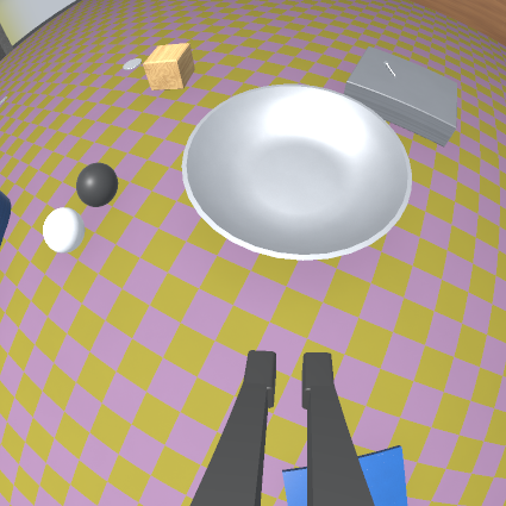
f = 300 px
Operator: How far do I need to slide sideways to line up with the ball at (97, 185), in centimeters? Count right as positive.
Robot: -13.1
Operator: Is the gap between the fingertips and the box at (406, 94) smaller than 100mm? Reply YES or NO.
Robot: NO
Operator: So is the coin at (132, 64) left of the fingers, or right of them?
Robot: left
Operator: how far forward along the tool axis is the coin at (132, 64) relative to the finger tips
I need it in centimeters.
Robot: 25.6
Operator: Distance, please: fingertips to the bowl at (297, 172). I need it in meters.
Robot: 0.135
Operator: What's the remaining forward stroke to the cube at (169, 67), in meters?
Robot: 0.193
